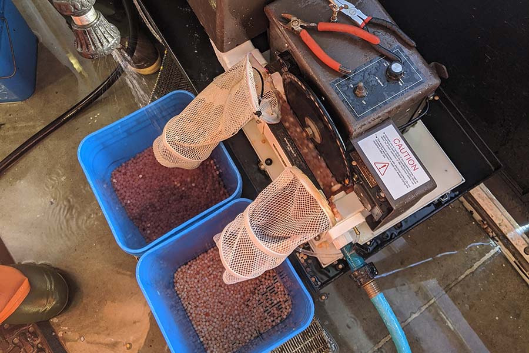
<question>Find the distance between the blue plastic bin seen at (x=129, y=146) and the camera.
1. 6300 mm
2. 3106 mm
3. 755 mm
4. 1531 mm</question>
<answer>4</answer>
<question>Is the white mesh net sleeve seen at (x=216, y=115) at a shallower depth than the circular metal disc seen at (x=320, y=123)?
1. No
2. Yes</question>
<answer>1</answer>
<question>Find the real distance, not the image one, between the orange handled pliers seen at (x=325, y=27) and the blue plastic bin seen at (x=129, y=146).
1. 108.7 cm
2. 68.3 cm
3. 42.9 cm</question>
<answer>2</answer>
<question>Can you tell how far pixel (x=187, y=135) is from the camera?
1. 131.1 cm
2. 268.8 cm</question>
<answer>1</answer>
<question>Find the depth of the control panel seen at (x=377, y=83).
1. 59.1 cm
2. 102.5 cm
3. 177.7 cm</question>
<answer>2</answer>
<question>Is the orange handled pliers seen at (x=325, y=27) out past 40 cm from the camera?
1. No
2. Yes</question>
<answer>2</answer>
